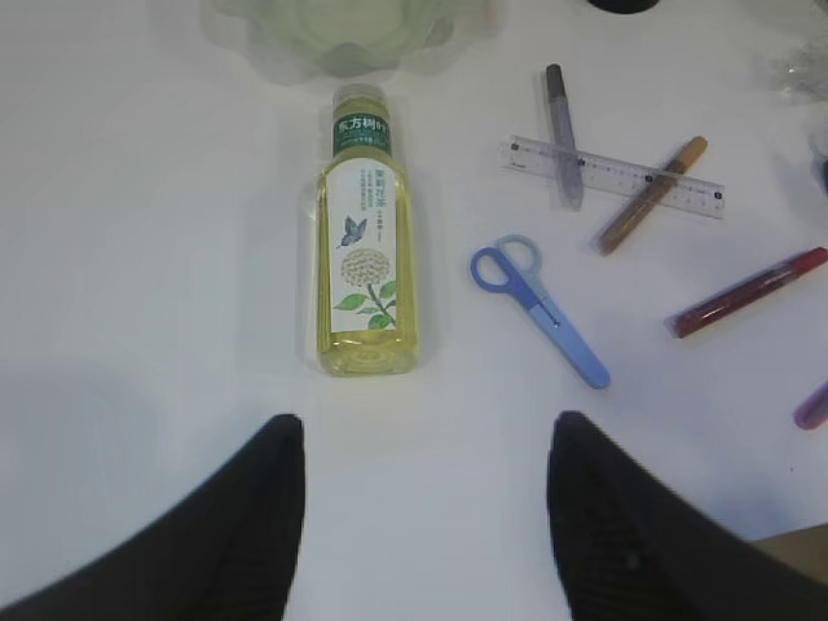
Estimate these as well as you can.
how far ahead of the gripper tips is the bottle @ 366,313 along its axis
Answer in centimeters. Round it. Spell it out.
twenty-three centimetres
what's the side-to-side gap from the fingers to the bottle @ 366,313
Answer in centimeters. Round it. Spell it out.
three centimetres to the left
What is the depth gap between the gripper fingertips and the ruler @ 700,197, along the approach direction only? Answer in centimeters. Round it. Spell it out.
thirty-six centimetres
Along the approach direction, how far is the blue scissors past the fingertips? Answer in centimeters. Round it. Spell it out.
thirty-one centimetres
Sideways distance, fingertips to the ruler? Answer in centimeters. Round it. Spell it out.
twenty centimetres to the right
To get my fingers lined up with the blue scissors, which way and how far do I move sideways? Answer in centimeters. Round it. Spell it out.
seven centimetres to the right
